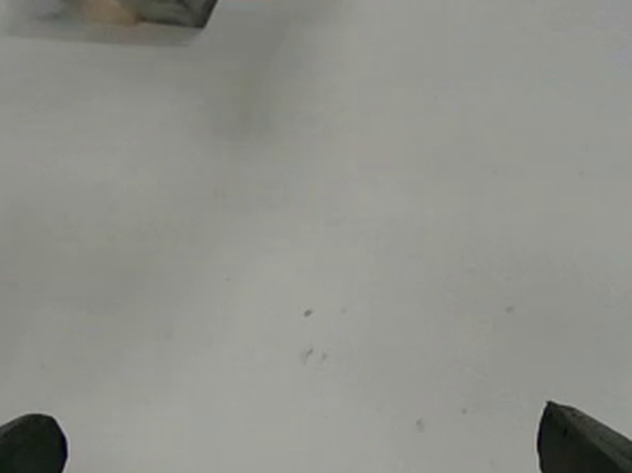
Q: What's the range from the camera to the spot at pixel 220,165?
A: 61.6 centimetres
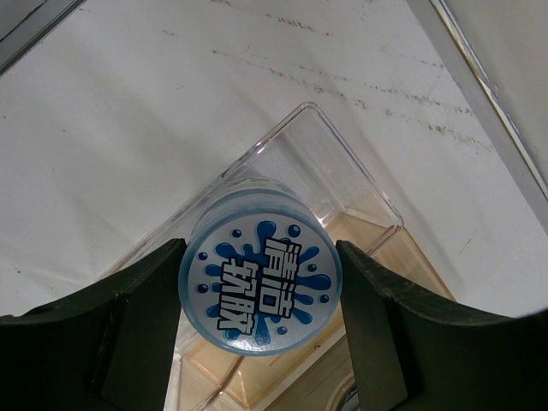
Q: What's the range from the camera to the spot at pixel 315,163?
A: 22.3 centimetres
